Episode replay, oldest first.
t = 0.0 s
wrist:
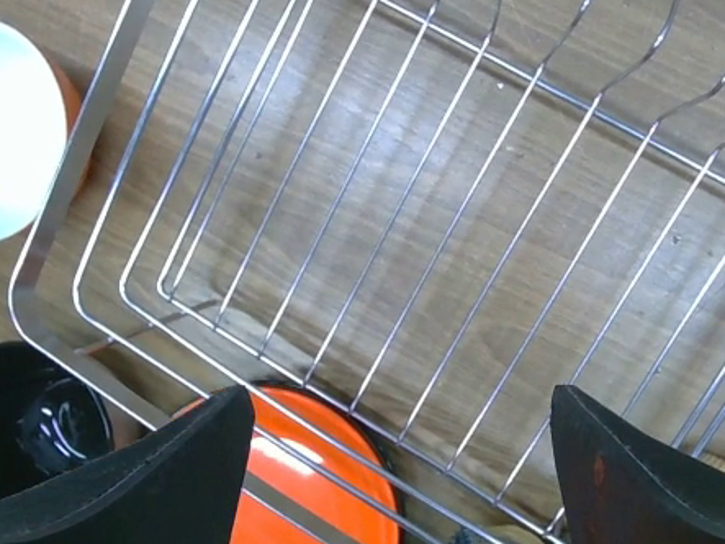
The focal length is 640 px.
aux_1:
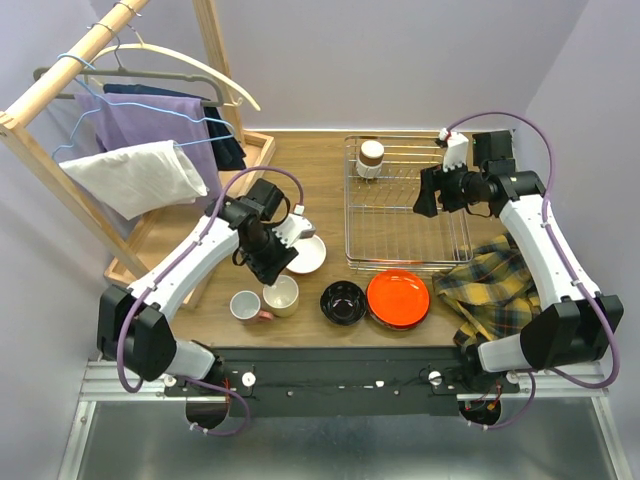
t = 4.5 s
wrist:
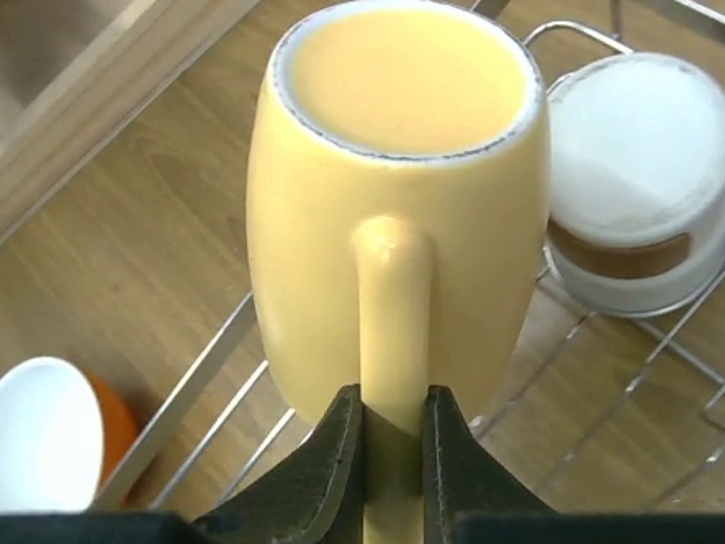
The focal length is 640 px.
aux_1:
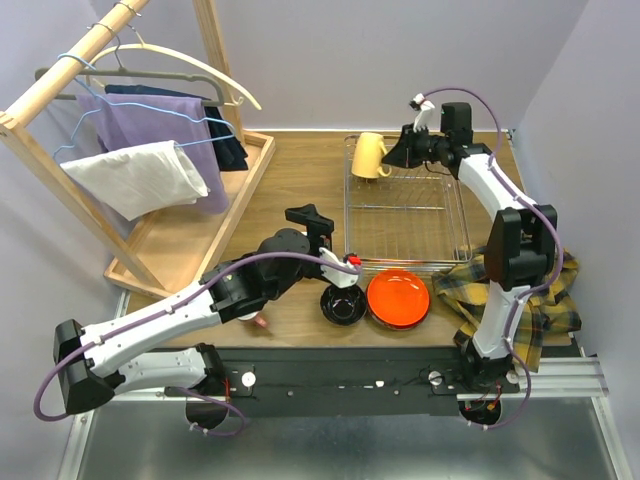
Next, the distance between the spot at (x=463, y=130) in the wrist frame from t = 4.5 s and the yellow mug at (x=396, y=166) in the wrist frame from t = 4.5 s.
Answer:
0.016 metres
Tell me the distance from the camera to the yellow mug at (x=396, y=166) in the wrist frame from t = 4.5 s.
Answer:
0.117 metres
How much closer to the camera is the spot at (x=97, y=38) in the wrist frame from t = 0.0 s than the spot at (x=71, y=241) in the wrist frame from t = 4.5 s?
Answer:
0.092 metres
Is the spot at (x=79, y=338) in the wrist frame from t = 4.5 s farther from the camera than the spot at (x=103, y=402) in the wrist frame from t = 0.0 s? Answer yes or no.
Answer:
yes
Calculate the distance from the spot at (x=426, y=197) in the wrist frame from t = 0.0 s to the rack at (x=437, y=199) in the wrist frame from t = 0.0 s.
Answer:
0.006 metres
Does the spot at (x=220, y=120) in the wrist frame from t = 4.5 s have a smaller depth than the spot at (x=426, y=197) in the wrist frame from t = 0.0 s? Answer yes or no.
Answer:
no
